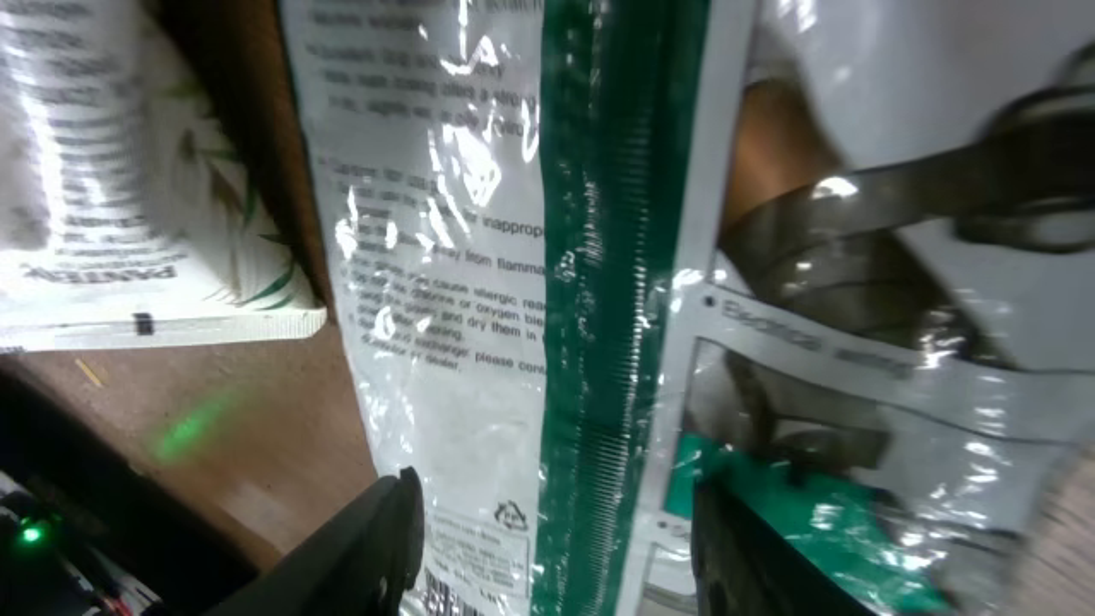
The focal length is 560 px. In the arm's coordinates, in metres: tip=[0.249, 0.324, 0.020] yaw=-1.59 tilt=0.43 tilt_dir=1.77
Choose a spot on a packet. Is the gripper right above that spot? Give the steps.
Packet: pixel (587, 356)
Where the gripper would land: (590, 423)
Gap right in the image ≈ -0.002 m
Gap up in the image ≈ 0.016 m
Image right, in the arm's axes = (cos(yaw), sin(yaw)) = (cos(-1.59), sin(-1.59)) = (-0.019, -1.000)
Image up, in the arm's axes = (-sin(yaw), cos(yaw)) = (1.000, -0.019)
Move = gap right × image right + gap up × image up = -0.002 × (-0.019, -1.000) + 0.016 × (1.000, -0.019) = (0.016, 0.002) m
Goal = tip + move = (0.249, 0.324) + (0.016, 0.002) = (0.265, 0.326) m
Length of the move = √(0.016² + 0.002²) = 0.016 m
Lined up (within 0.02 m)? 0.016 < 0.02, so yes
